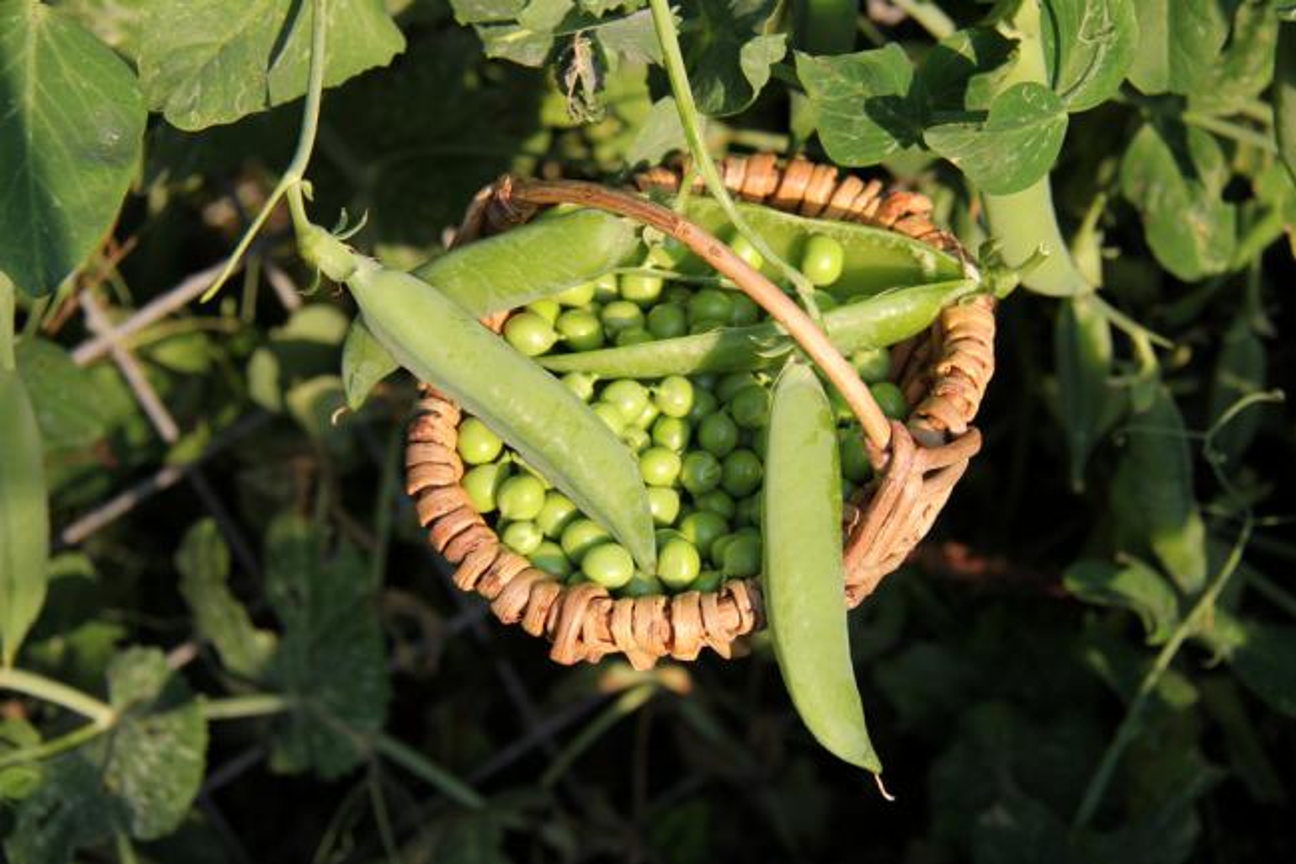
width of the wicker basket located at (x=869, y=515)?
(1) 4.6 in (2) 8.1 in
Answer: 1
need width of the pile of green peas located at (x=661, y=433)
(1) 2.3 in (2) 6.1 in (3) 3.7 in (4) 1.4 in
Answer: 3
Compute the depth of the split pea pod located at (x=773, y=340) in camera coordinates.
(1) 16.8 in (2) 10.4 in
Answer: 1
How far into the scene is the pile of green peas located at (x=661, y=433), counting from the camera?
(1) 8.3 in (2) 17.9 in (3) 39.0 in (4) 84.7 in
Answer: 2
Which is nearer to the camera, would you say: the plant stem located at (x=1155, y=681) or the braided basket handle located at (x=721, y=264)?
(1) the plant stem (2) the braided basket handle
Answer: 2
